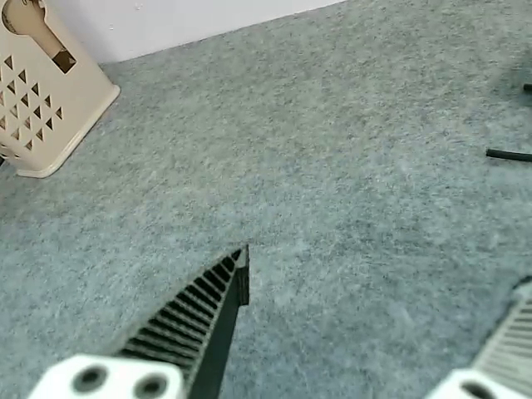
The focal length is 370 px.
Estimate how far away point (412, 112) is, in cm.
25.0
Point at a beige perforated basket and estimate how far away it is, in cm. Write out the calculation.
Location: (42, 84)
Edges: (60, 21), (60, 166)
Size in the image = 166 - 21 = 145 px
Physical size ≈ 14.5 cm
Distance from the camera = focal length · physical size / size in the image = 370 · 14.5 / 145 = 37.0 cm
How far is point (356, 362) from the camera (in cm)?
16.8
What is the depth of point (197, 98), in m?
0.367
